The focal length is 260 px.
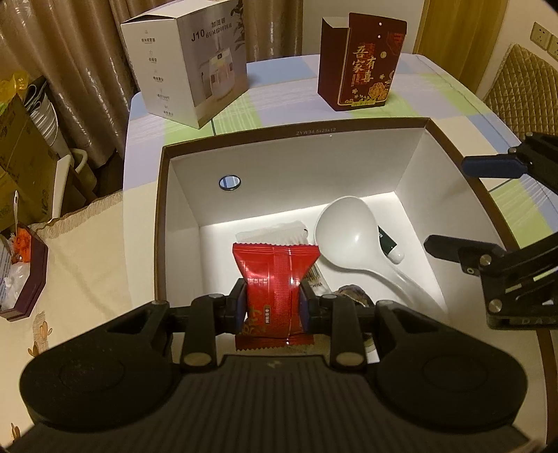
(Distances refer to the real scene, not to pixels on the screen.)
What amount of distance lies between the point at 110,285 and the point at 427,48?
3.653ft

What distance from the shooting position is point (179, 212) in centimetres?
20.2

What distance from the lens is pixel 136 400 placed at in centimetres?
4.2

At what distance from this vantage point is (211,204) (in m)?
0.252

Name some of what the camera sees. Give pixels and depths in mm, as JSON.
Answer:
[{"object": "red snack packet", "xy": [276, 279], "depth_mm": 138}, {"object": "white sachet", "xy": [276, 235], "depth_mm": 269}, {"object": "container", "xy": [293, 131], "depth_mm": 200}]

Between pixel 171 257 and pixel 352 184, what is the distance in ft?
0.656

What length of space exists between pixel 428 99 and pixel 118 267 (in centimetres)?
81.2

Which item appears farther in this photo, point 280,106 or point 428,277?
point 280,106

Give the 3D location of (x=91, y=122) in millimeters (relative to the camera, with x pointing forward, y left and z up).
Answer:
(1126, 1036, 565)

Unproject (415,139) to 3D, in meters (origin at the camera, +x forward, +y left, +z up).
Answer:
(0.228, -0.143, 0.085)

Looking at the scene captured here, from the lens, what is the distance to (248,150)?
20.6cm

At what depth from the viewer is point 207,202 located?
0.248 meters

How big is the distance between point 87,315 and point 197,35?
0.629 metres

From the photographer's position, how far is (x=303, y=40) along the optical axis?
1185mm

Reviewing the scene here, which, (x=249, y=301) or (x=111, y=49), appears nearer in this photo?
(x=249, y=301)

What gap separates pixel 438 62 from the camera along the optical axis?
0.623 metres

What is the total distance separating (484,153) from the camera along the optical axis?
0.358m

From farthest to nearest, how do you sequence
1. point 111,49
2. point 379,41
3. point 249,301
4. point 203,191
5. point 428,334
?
point 111,49 > point 379,41 > point 203,191 > point 249,301 > point 428,334
